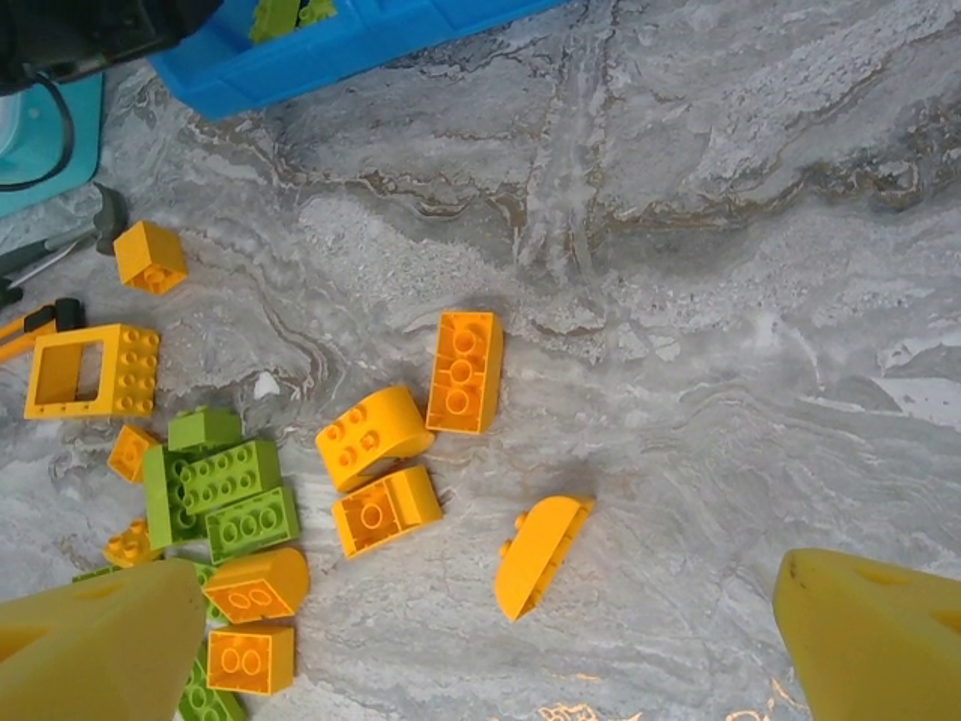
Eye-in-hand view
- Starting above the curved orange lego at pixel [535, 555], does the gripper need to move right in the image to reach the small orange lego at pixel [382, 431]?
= no
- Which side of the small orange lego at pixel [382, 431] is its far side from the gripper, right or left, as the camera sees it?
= left
